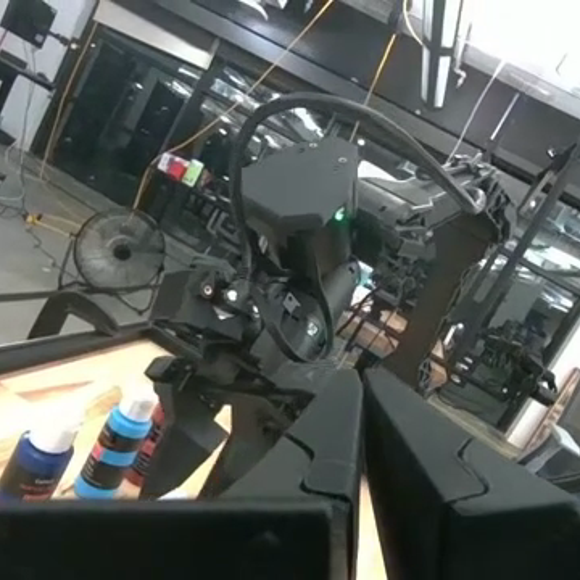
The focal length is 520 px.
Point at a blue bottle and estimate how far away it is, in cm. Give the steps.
Location: (128, 426)
Edges: (98, 436), (135, 455)
Span in the image = √((135 − 98)² + (455 − 436)²) = 42 px
Physical span ≈ 3.3 cm
Depth = focal length × physical span / span in the image = 520 × 3.3 / 42 = 40.9 cm
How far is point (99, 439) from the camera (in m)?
0.413
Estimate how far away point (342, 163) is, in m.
0.313
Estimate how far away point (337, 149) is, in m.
0.320
